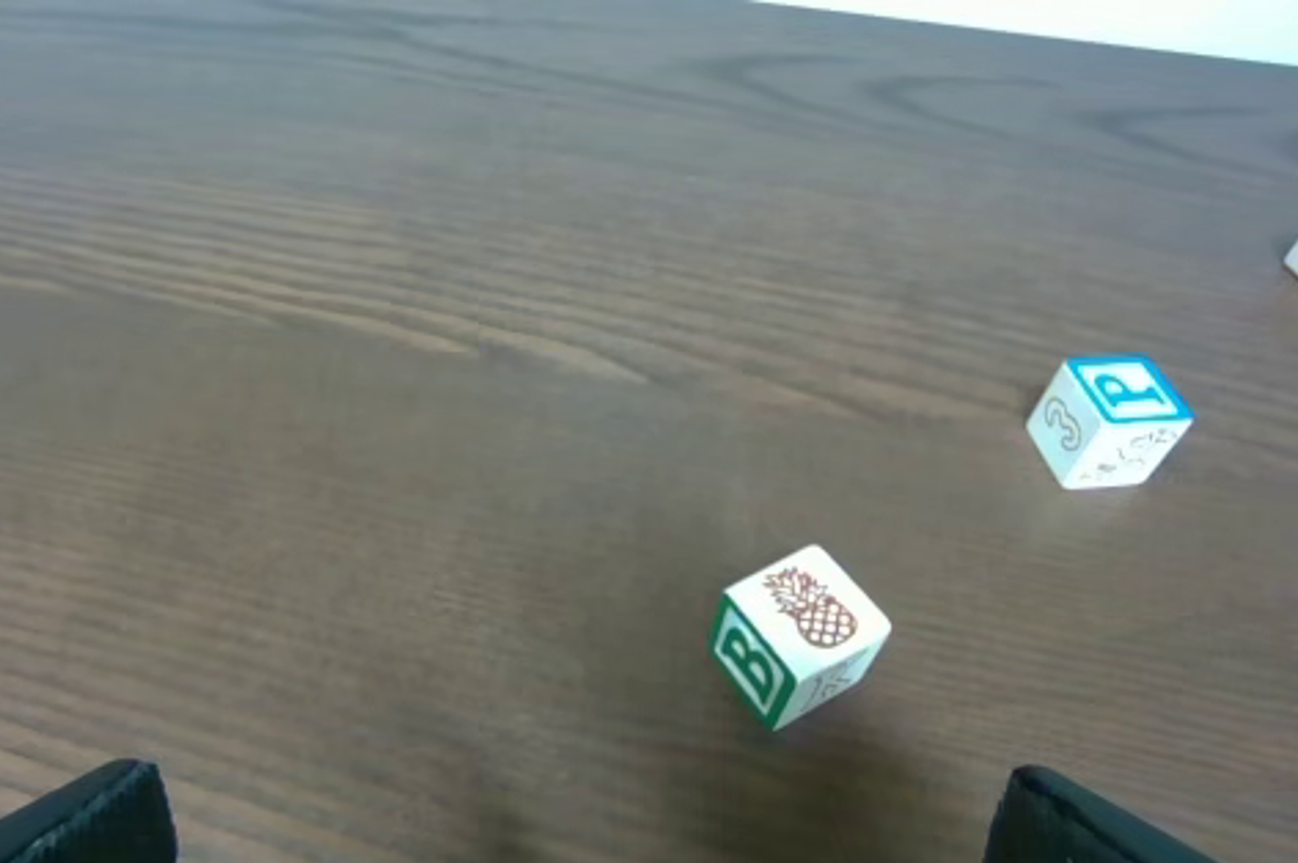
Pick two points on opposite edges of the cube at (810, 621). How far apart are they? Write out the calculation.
Real span ~ 3.8 cm
Edges: (733, 677), (856, 589)
Span in pixels = sqrt((856 - 733)**2 + (677 - 589)**2) = 151 px
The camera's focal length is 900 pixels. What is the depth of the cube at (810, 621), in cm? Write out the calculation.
Distance from the camera = focal length * real span / span in pixels = 900 * 3.8 / 151 = 22.6 cm
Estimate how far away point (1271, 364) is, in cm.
33.3
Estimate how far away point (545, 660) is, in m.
0.240
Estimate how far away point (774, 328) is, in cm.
33.3
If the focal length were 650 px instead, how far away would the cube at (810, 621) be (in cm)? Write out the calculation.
Distance from the camera = focal length * real span / span in pixels = 650 * 3.8 / 151 = 16.4 cm
